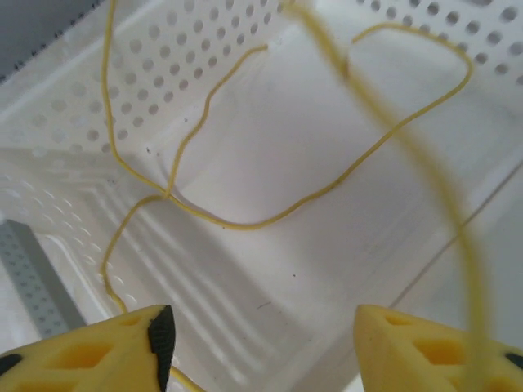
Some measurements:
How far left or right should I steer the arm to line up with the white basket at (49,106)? Left by 0.126 meters
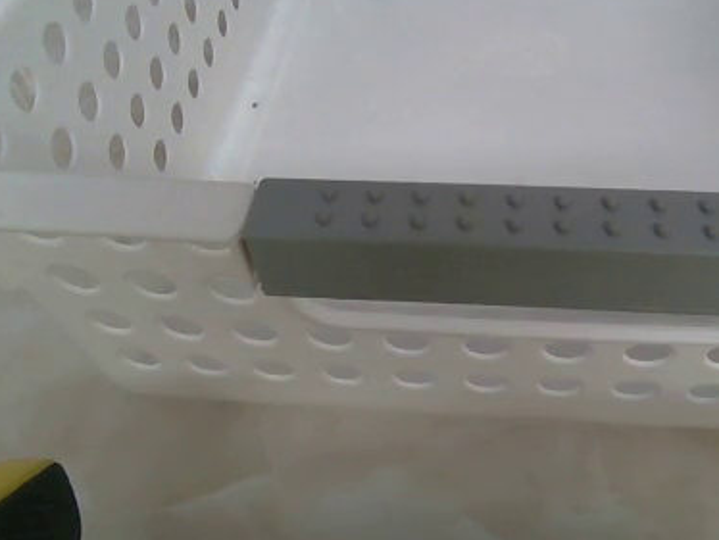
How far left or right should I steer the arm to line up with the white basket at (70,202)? Left by 0.055 meters
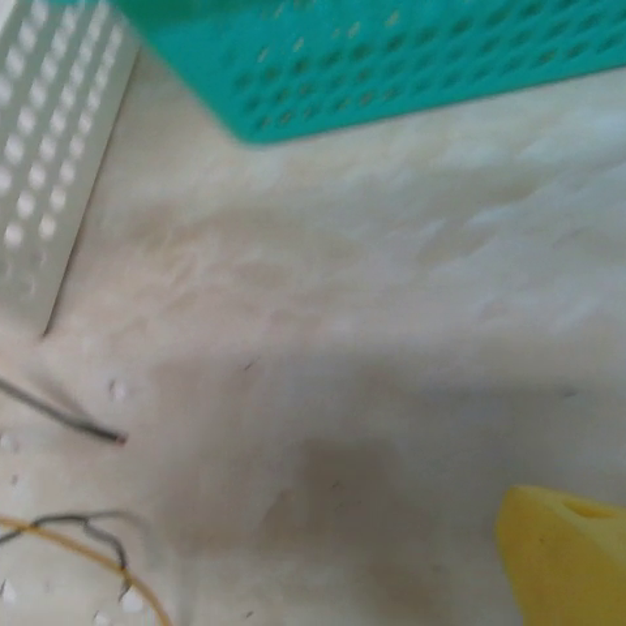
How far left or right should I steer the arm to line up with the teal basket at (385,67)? Right by 0.054 meters
